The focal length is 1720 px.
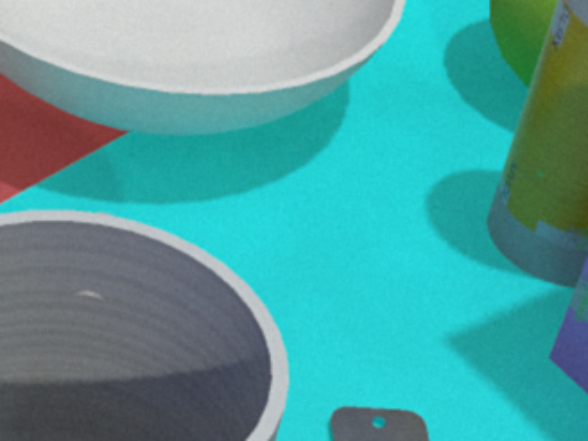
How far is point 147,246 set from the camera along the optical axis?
1.097ft

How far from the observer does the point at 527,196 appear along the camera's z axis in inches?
20.31

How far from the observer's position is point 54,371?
1.175ft

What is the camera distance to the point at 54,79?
497mm

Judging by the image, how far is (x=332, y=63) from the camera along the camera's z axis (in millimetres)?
561

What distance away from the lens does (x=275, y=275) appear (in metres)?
0.506

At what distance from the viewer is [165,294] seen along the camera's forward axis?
1.114 ft
